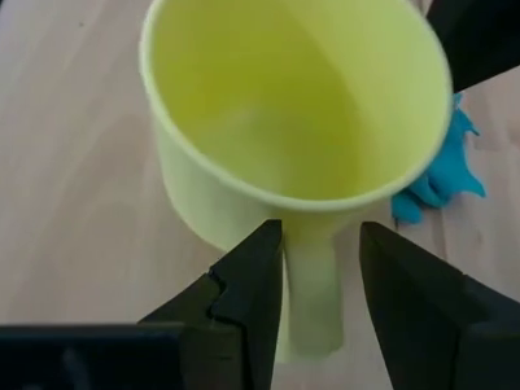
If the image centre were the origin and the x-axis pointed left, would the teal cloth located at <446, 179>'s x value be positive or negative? negative
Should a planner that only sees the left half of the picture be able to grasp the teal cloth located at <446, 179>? no
